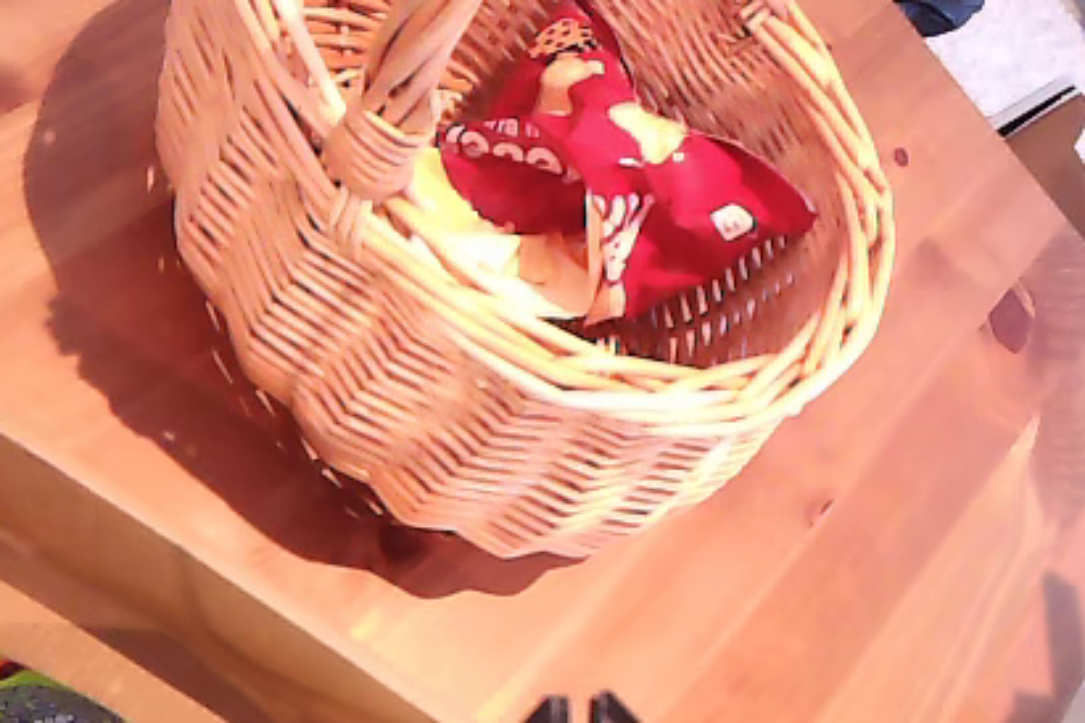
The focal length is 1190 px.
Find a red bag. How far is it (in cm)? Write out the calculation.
Pixel: (632, 162)
Endpoints: (508, 75), (717, 279)
Span in the image = √((717 - 508)² + (279 - 75)²) = 292 px
Physical span ≈ 9.3 cm
Distance from the camera = focal length × physical span / span in the image = 1190 × 9.3 / 292 = 37.9 cm
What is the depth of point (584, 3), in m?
0.388
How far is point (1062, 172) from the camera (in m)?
1.830
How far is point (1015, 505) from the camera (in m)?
0.516
